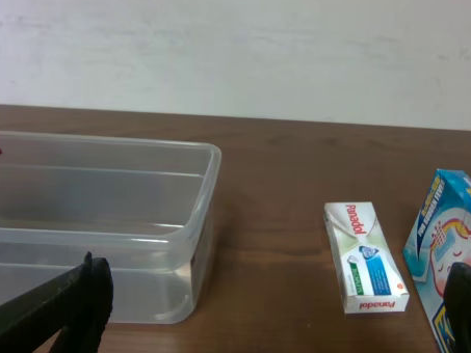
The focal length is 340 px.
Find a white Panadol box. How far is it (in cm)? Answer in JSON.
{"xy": [374, 291], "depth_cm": 27.1}
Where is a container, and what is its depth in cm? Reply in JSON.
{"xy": [106, 196], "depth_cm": 33.9}
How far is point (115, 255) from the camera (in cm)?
21.8
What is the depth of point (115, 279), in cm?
23.2
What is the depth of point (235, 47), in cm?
55.3
